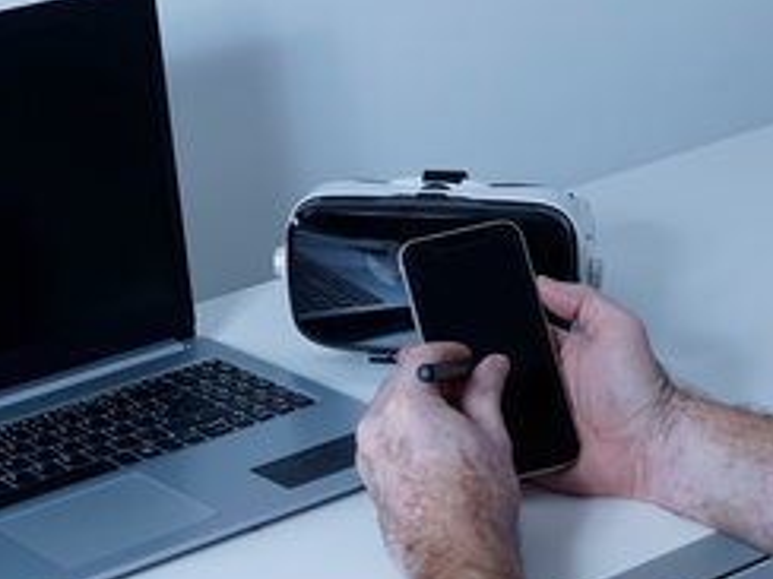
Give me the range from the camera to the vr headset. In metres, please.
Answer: Approximately 2.02 meters.
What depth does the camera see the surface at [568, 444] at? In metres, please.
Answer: Approximately 1.85 meters.
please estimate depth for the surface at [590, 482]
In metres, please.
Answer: Approximately 1.85 meters.
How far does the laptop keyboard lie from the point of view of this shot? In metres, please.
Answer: Approximately 1.91 meters.
